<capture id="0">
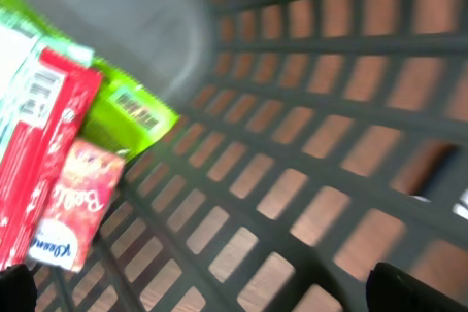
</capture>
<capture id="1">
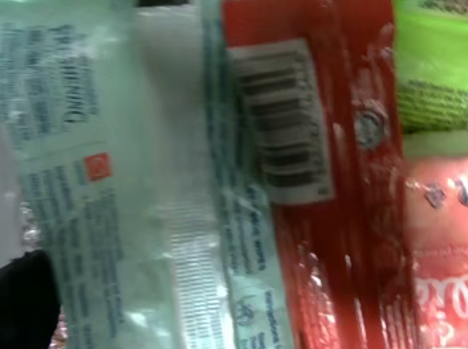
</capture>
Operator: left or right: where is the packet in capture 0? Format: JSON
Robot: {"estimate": "left"}
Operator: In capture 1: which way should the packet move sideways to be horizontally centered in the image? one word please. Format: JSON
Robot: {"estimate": "left"}
